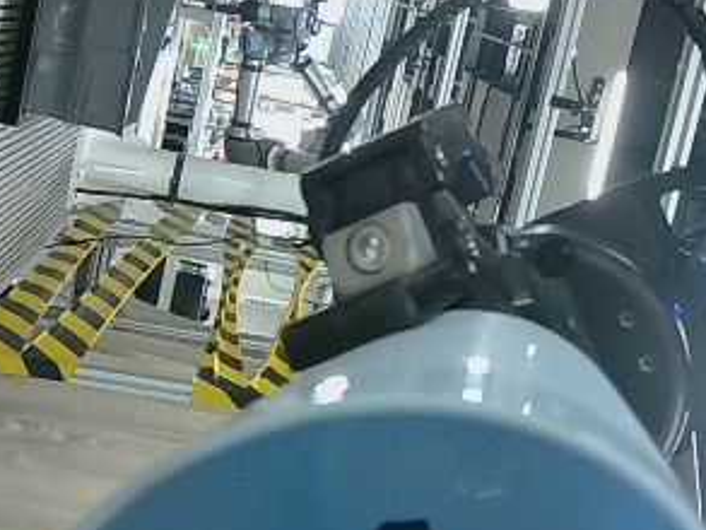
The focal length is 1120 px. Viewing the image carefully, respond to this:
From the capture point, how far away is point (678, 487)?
5.27 inches

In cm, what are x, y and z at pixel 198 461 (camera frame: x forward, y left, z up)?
(13.3, 1.7, -2.2)

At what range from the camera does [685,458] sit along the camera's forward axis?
311mm

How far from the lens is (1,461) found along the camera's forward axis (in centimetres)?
274.7

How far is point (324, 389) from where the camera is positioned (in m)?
0.140

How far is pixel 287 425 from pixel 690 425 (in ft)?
0.613

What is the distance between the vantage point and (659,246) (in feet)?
1.039

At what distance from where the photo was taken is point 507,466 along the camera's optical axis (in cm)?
13.3

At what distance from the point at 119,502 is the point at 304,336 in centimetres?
6.5

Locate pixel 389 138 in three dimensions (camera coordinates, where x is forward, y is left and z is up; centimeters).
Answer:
(20.6, -0.7, 2.3)

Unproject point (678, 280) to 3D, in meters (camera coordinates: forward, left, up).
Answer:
(0.310, -0.092, -0.005)

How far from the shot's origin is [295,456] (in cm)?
13.3

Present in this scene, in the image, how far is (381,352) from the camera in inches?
6.61

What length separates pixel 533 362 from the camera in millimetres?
169

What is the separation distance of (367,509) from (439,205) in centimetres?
8.5

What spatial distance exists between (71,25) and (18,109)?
0.593 feet
